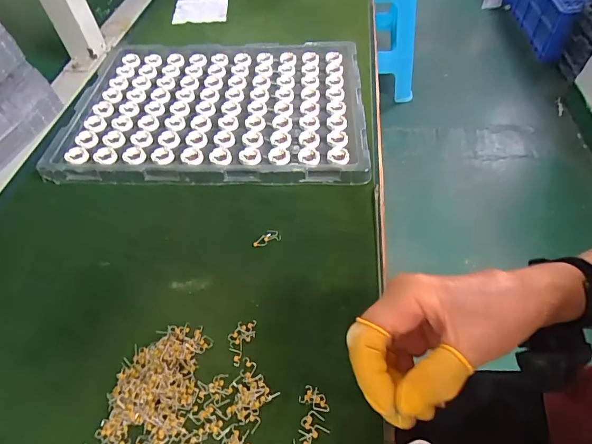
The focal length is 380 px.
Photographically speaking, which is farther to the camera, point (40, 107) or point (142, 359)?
point (40, 107)

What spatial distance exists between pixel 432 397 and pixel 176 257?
236 mm

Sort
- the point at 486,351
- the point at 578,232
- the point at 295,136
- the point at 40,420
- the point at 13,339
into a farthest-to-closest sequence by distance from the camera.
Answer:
the point at 578,232, the point at 295,136, the point at 13,339, the point at 40,420, the point at 486,351

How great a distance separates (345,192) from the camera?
1.268ft

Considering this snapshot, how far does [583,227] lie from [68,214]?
1.599 metres

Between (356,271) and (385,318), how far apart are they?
0.355 feet

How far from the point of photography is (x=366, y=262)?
1.070ft

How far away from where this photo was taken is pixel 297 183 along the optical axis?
0.391 m

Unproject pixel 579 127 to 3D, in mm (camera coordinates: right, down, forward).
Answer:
(1049, -349, 1403)

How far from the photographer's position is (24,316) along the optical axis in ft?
1.009

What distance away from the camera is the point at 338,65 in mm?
506

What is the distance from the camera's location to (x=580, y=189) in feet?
4.280

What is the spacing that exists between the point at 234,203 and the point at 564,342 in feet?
0.968

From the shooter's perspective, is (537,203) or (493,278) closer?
(493,278)

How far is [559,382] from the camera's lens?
0.879 ft

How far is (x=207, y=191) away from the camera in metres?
0.392

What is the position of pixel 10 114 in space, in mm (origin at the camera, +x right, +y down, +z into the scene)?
(-320, -120, 425)

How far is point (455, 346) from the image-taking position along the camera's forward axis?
0.207 metres

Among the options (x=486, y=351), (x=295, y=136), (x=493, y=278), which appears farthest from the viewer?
(x=295, y=136)

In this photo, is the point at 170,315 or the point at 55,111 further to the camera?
the point at 55,111

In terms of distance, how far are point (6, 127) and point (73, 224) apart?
159 mm

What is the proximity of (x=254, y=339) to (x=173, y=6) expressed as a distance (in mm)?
621

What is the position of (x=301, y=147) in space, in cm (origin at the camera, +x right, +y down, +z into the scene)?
(0.5, -8.1, 41.2)
